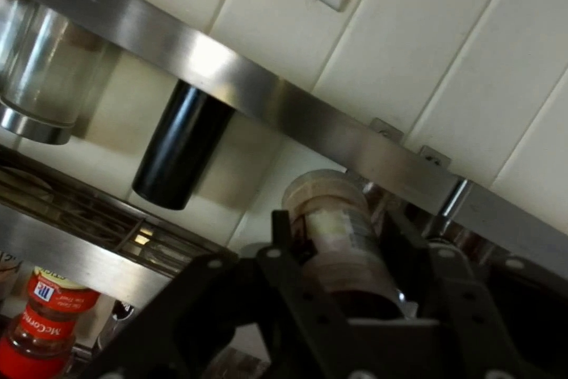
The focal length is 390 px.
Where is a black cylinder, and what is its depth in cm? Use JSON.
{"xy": [196, 115], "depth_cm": 23.3}
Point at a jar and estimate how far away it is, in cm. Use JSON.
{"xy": [49, 82], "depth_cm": 23.2}
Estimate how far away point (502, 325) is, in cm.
8.7
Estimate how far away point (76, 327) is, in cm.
30.5
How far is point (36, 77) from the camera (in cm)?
22.9
